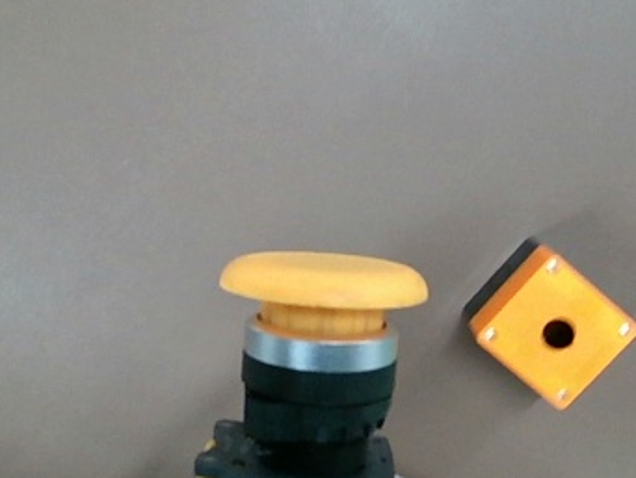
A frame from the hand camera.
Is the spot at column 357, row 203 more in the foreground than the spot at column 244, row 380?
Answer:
No
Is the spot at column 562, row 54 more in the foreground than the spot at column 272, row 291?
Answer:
No
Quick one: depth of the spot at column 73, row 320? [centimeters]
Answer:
53.1
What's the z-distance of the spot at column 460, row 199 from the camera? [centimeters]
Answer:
50.0
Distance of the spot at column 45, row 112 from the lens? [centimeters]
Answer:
50.2
